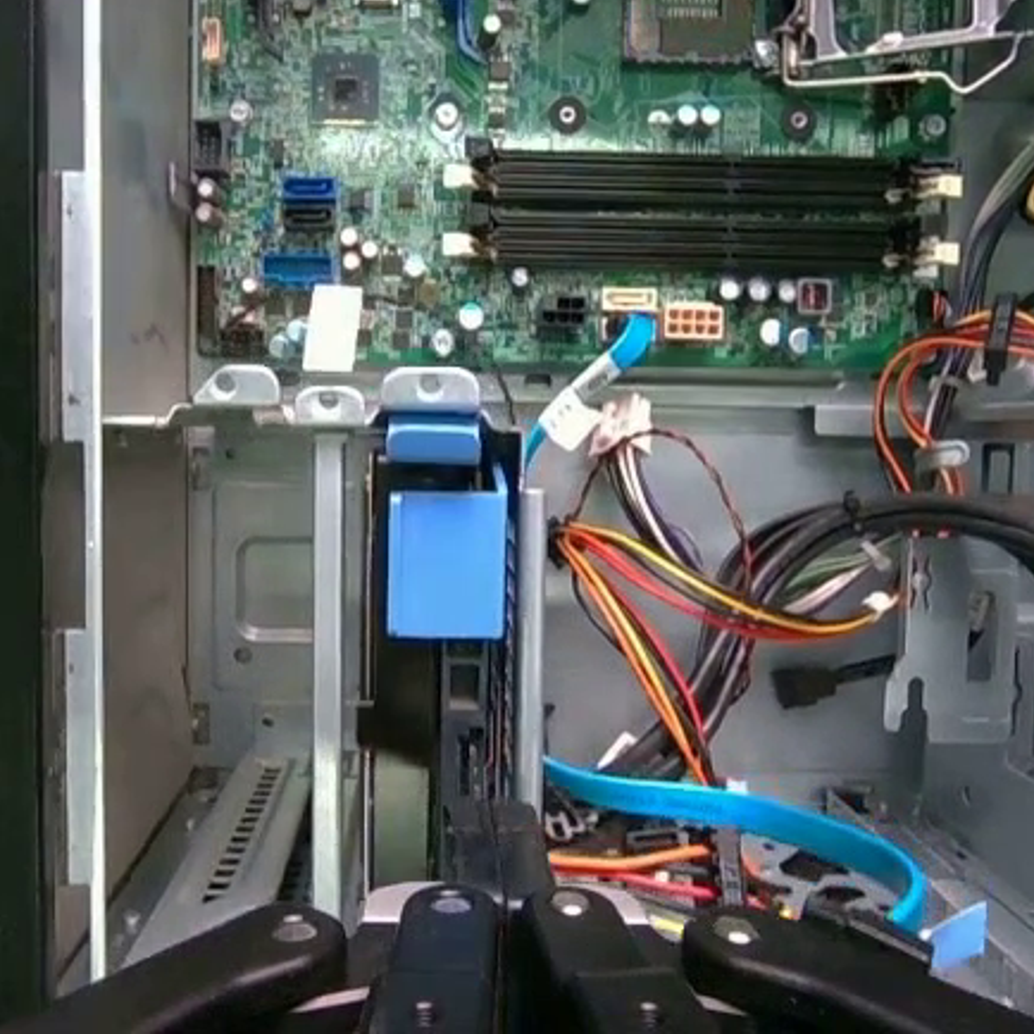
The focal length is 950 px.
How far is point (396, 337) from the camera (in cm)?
30.8
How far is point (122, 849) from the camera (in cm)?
23.1
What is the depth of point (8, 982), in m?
0.16
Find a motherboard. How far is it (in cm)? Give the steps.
Position in the image: (501, 110)
Edges: (194, 126), (952, 133)
Apparent size = √((952 - 194)² + (133 - 126)²) = 758 px
Physical size ≈ 24.6 cm
Distance from the camera = focal length × physical size / apparent size = 950 × 24.6 / 758 = 30.8 cm
